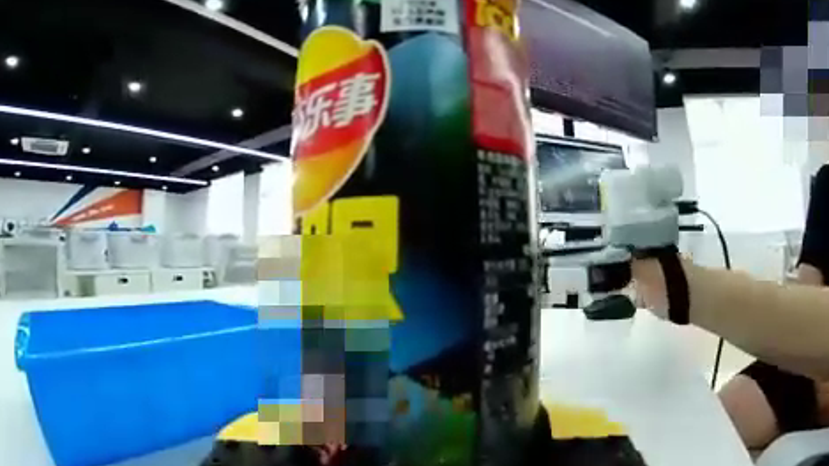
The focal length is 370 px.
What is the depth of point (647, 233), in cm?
25.8
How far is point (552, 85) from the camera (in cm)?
81.1
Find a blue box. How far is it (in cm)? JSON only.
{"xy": [129, 382], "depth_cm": 15.2}
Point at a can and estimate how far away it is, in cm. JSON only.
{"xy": [412, 119], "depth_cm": 7.1}
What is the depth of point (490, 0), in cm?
7.9
